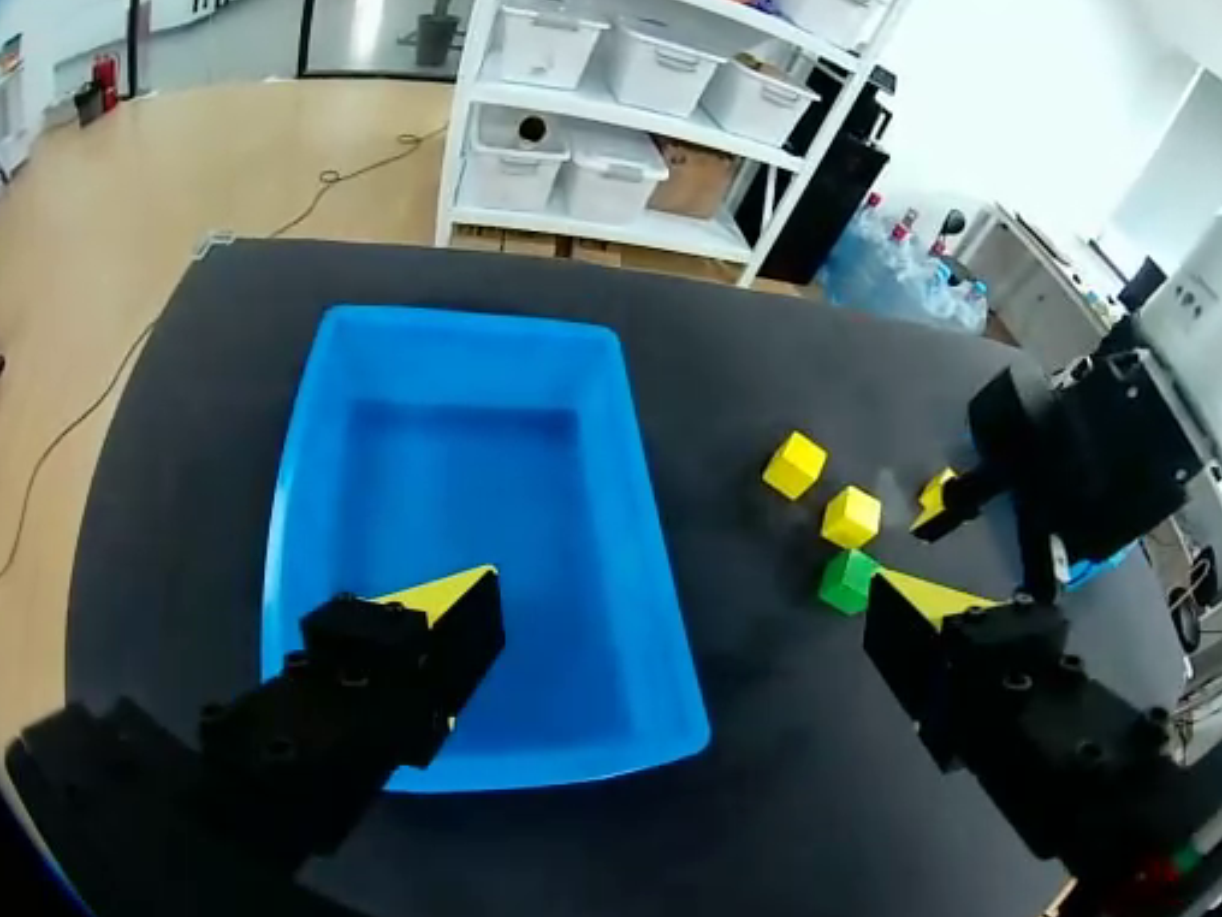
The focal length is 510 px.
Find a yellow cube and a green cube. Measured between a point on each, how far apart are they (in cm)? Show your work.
Yellow cube: pixel (795, 465), depth ≈ 34.0 cm
Green cube: pixel (847, 574), depth ≈ 29.4 cm
Gap across the image ≈ 7.0 cm
Depth gap = 34.0 − 29.4 = 4.6 cm
Straight-line distance = √(gap across the image² + depth gap²) = √(7.0² + 4.6²) = 8.4 cm
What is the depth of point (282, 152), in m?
1.444
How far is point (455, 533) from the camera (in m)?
0.244
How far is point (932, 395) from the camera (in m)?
0.535
